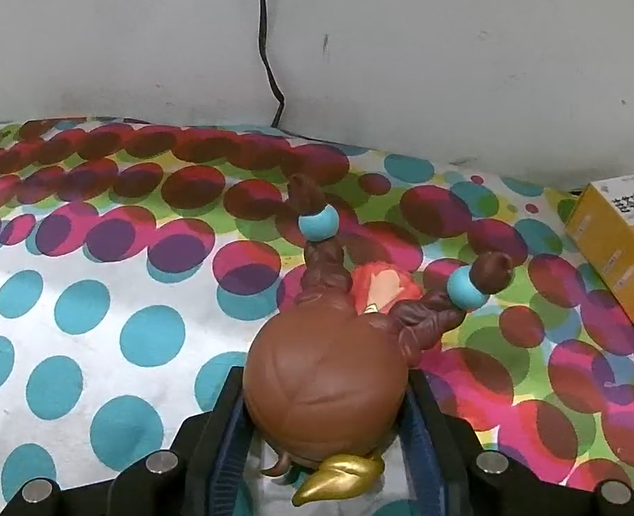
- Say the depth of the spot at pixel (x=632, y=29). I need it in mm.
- About 136 mm.
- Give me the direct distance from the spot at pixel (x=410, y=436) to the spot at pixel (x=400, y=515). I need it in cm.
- About 3.0 cm.
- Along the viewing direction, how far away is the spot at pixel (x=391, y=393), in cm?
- About 10.2 cm.
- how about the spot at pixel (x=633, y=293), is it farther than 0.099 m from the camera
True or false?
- True.
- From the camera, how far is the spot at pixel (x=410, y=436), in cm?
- About 9.9 cm.
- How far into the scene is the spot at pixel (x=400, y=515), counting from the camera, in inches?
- About 4.2 in.
